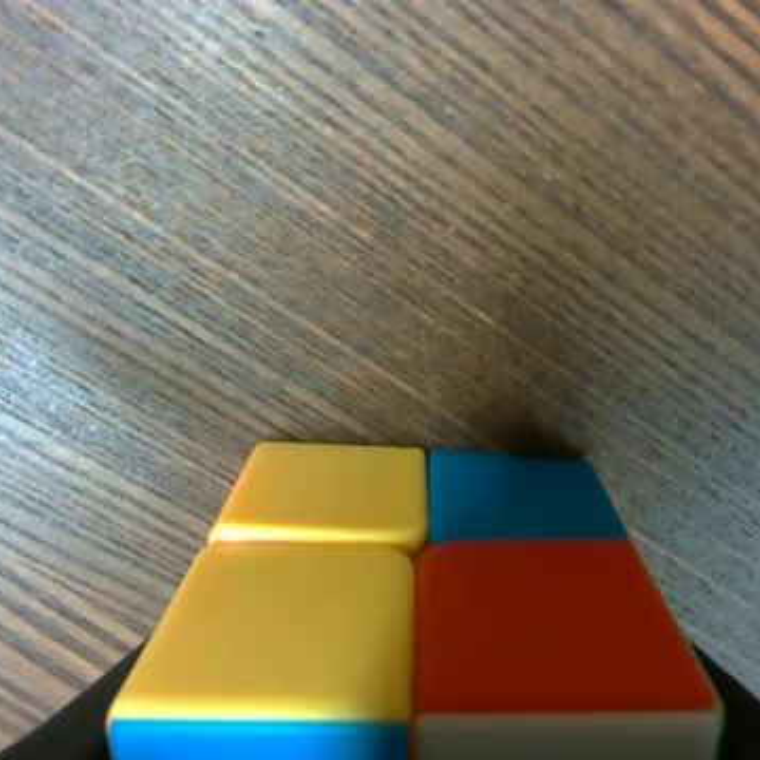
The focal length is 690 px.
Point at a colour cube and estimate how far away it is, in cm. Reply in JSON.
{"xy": [355, 647], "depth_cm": 6.4}
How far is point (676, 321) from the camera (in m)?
0.094
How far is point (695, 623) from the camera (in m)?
0.111
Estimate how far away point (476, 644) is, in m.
0.064
